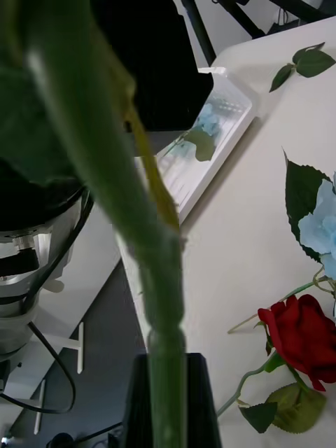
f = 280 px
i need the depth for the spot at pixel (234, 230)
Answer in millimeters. 492 mm
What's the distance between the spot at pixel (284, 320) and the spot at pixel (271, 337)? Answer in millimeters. 28 mm
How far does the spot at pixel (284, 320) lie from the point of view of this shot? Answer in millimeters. 278 mm
